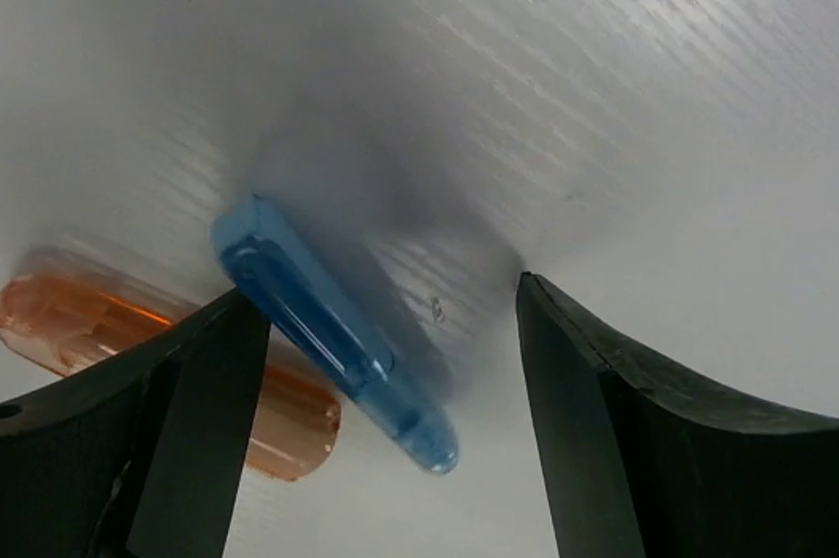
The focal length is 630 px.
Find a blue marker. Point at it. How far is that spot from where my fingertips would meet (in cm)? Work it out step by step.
Where the fingertips would meet: pixel (392, 288), depth ≈ 14.9 cm
Blue marker: pixel (260, 251), depth ≈ 13.0 cm
Ahead = object depth - fingertip depth = 13.0 - 14.9 = -1.9 cm
Right of the fingertips ≈ -2.7 cm
Down from the fingertips ≈ -1.0 cm
Distance = √(ahead² + right² + down²) = √((-1.9)² + (-2.7)² + (-1.0)²) = 3.4 cm
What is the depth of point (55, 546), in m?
0.063
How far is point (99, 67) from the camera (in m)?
0.126
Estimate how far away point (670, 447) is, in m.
0.060
